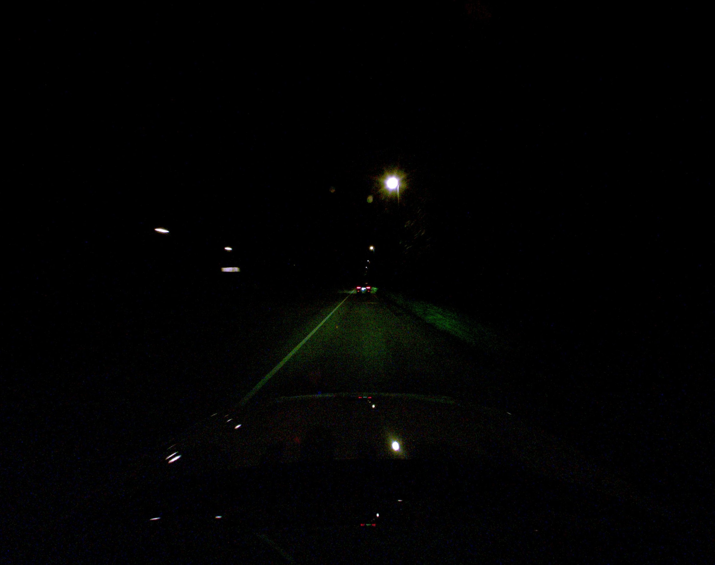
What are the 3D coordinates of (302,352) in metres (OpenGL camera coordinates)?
(-1.23, -1.57, -6.55)

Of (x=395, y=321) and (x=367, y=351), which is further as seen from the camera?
(x=395, y=321)

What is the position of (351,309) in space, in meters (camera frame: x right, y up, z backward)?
(-0.39, -1.57, -17.28)

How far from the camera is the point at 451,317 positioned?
8.07 metres

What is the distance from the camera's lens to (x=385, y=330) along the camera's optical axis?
376 inches

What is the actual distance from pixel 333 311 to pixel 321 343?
853 centimetres

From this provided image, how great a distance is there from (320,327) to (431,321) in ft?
12.8

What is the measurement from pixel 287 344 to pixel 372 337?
7.74ft

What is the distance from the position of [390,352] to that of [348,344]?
1317mm

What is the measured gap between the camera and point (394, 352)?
6.44 meters

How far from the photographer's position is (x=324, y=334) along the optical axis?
875 cm

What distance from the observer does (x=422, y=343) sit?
730 cm

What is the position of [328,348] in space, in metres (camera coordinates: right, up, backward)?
(-0.69, -1.55, -6.93)

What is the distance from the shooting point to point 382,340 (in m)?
7.79

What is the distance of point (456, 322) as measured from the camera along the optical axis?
7.53 meters

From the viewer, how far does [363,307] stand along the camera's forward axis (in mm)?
18348

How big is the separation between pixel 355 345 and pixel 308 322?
476 centimetres

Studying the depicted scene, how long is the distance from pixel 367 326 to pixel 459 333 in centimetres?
405

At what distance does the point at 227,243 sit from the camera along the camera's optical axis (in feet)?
167
